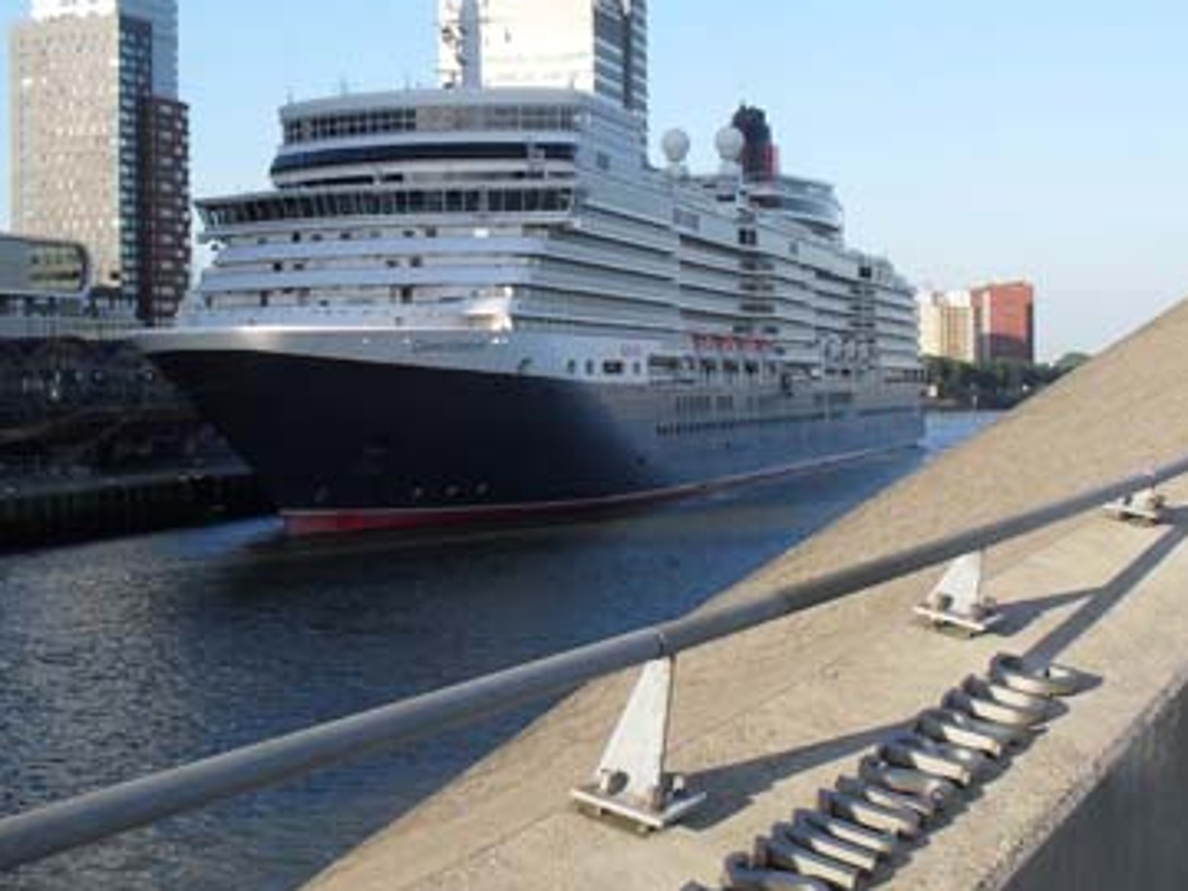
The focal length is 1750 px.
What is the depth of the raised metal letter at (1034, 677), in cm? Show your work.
Edges: (988, 664), (1087, 689)
True span ≈ 29.4 cm
Span in pixels = √((1087 - 988)² + (689 - 664)²) = 102 px
Distance = focal length × true span / span in pixels = 1750 × 29.4 / 102 = 504.4 cm
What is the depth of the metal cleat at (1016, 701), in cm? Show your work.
Edges: (958, 688), (1054, 717)
True span ≈ 27.4 cm
Span in pixels = √((1054 - 958)² + (717 - 688)²) = 100 px
Distance = focal length × true span / span in pixels = 1750 × 27.4 / 100 = 479.5 cm
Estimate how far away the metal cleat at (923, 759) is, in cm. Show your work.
Edges: (883, 744), (977, 775)
True span ≈ 24.8 cm
Span in pixels = √((977 - 883)² + (775 - 744)²) = 99 px
Distance = focal length × true span / span in pixels = 1750 × 24.8 / 99 = 438.4 cm
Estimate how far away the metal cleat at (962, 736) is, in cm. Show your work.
Edges: (919, 717), (1008, 752)
True span ≈ 24.7 cm
Span in pixels = √((1008 - 919)² + (752 - 717)²) = 96 px
Distance = focal length × true span / span in pixels = 1750 × 24.7 / 96 = 450.3 cm
